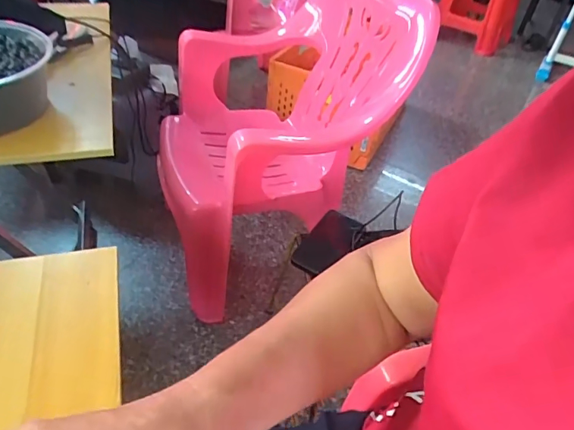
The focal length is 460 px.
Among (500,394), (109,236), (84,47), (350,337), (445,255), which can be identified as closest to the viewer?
(500,394)

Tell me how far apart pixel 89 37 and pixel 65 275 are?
2.019ft

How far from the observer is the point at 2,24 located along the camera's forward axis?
2.320 ft

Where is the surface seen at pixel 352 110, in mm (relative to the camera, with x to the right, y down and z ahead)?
(129, -205, 894)

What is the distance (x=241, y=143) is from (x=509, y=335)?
0.644 meters

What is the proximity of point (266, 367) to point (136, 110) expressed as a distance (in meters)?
1.052

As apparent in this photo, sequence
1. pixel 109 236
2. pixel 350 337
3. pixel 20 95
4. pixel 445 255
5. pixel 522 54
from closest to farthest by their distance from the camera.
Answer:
pixel 445 255
pixel 350 337
pixel 20 95
pixel 109 236
pixel 522 54

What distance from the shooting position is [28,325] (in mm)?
443

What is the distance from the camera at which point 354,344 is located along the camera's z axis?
1.189 feet

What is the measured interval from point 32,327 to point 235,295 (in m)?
0.689

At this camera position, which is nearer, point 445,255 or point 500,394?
point 500,394

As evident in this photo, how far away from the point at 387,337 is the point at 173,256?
910mm

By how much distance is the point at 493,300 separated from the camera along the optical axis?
0.724 ft

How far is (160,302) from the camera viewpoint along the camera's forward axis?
1.088 meters

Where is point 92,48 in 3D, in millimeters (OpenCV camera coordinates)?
(-380, -326, 881)

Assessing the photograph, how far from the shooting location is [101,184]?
1311mm

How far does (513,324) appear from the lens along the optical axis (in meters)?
0.209

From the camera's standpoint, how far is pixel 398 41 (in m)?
0.863

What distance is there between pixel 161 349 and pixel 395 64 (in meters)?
0.751

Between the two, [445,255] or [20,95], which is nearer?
[445,255]

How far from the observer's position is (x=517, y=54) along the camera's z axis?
2.325m

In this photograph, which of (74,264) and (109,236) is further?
(109,236)

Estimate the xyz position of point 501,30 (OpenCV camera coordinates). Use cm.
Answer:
(102.8, -88.5, 219.0)
